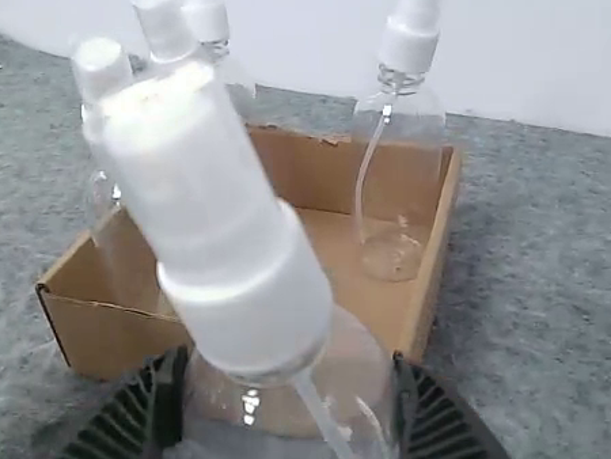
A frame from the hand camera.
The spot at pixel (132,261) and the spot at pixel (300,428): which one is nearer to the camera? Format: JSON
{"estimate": "spot at pixel (300,428)"}
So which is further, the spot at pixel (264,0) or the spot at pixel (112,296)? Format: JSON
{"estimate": "spot at pixel (264,0)"}
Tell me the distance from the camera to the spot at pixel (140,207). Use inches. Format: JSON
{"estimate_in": 3.4}
